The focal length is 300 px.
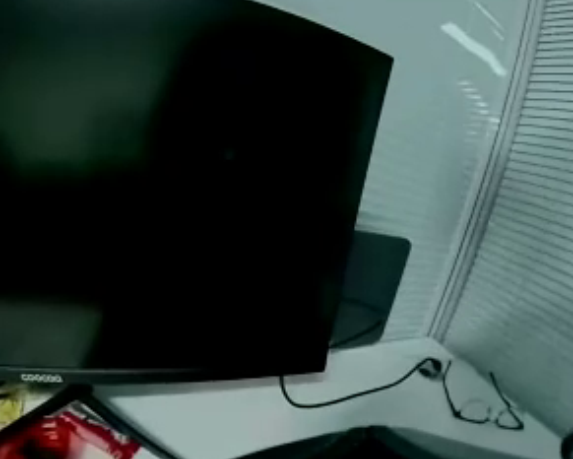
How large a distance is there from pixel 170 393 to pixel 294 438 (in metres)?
0.199

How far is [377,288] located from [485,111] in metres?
0.480

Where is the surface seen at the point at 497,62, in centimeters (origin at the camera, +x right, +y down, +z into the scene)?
(44.8, -40.8, 54.0)

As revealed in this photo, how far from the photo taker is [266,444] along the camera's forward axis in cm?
34.0

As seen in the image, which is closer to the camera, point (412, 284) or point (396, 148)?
point (396, 148)

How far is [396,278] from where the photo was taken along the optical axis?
579mm

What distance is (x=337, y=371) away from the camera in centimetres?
51.9

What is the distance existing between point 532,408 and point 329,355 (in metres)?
0.484

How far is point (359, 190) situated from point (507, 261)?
1.709ft

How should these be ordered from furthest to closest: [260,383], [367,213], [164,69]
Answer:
1. [367,213]
2. [260,383]
3. [164,69]

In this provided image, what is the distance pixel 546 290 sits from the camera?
0.469 meters

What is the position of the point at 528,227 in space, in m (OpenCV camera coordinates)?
(0.541, -0.026, 0.536)

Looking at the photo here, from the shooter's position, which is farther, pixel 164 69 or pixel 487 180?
pixel 487 180

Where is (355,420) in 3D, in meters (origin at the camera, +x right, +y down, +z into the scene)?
(0.098, 0.301, 0.397)

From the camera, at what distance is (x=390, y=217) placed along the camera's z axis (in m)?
0.575

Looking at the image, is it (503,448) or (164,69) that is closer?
(164,69)

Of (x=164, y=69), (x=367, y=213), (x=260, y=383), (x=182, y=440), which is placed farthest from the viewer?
(x=367, y=213)

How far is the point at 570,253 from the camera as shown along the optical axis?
1.430ft

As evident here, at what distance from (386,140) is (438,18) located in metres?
0.263

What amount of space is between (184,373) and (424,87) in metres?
0.603

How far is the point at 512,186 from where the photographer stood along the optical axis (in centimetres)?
59.0

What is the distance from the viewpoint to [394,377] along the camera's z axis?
520mm

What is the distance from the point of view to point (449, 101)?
1.760ft
